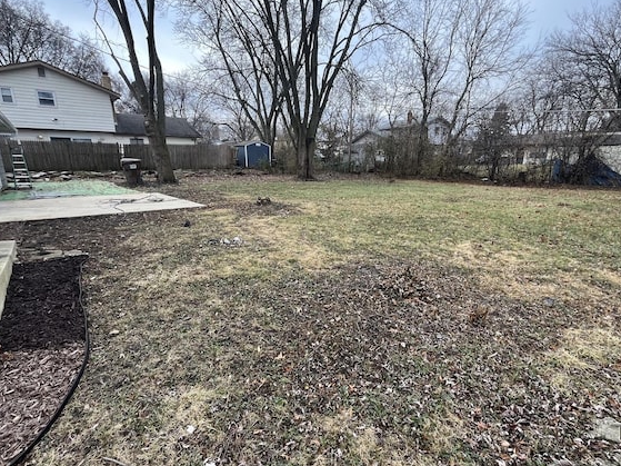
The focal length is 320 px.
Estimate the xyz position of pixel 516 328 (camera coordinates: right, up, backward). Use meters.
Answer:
(1.65, -0.77, -2.50)

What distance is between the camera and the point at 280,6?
555 inches

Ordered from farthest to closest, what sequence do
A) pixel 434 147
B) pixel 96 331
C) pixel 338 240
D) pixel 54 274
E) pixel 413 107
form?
pixel 413 107, pixel 434 147, pixel 338 240, pixel 54 274, pixel 96 331

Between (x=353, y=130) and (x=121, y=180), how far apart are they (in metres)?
16.9

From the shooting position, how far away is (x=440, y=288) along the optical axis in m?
3.21

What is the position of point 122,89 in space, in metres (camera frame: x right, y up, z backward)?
(-19.25, 14.68, -34.43)

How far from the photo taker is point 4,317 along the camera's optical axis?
8.13 feet

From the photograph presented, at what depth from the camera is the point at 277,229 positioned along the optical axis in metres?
5.55

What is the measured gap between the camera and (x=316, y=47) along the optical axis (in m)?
13.7

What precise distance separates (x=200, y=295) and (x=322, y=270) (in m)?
1.35

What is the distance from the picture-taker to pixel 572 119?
11991 millimetres

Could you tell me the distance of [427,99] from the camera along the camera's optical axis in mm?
18860

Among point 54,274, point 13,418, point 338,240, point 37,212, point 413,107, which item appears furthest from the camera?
point 413,107

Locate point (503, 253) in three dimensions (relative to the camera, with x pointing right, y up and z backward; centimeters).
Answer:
(266, -28, -433)

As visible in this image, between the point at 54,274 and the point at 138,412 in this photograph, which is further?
the point at 54,274

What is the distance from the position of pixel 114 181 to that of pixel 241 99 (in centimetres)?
1324

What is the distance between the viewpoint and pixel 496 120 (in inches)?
566

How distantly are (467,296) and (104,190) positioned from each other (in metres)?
11.3

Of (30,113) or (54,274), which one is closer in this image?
(54,274)

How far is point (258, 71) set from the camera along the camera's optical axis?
2134cm

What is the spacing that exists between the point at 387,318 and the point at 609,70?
26.9 meters

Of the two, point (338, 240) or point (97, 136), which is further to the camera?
point (97, 136)

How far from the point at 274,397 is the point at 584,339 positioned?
2351 millimetres
